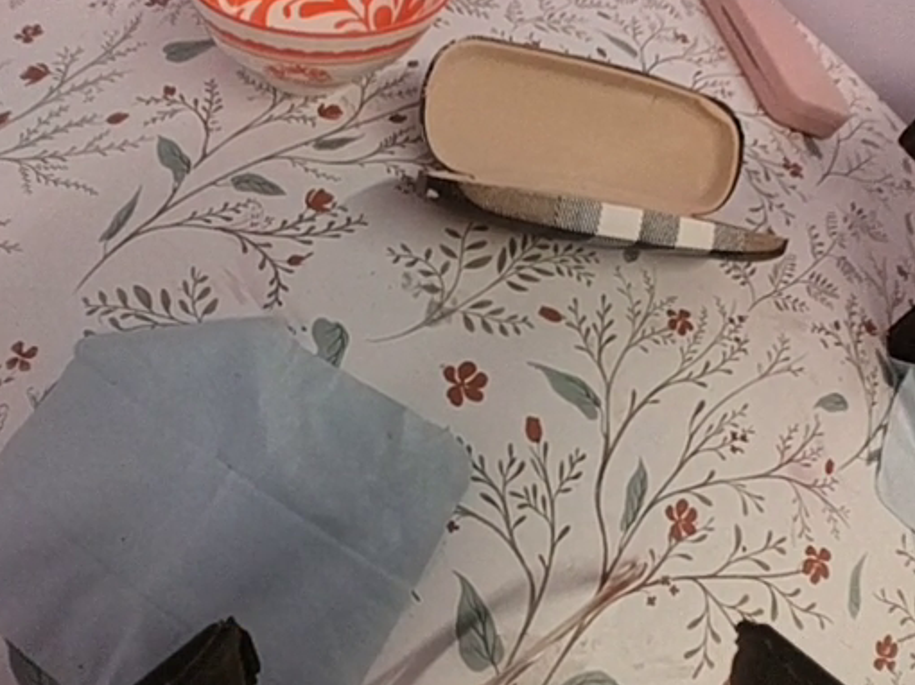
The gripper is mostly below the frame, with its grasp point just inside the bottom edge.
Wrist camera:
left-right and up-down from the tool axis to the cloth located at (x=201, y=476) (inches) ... left 3.5 / down 0.9
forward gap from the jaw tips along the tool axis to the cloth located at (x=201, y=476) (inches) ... 3.1
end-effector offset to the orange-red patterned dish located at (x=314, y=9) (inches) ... left 3.4 / up 5.1 / forward 9.7
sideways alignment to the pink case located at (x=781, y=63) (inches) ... right 8.0
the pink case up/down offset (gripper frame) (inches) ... up 4.6
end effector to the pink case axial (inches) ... 13.8
